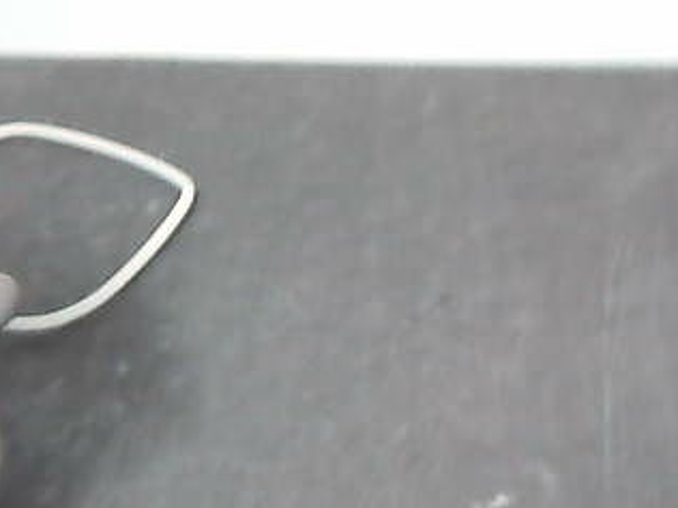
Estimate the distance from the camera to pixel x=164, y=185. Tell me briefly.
63.0 centimeters or so.

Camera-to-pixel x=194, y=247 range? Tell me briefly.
58.0 centimeters, roughly.

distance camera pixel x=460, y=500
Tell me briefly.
42.3 centimeters.

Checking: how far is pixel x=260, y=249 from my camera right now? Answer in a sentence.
The camera is 57.7 centimeters from pixel x=260, y=249.

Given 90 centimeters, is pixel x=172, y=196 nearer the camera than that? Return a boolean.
true

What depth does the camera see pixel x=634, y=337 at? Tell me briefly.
Somewhere near 50.6 centimeters.

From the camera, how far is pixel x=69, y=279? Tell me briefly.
55.8 centimeters or so.

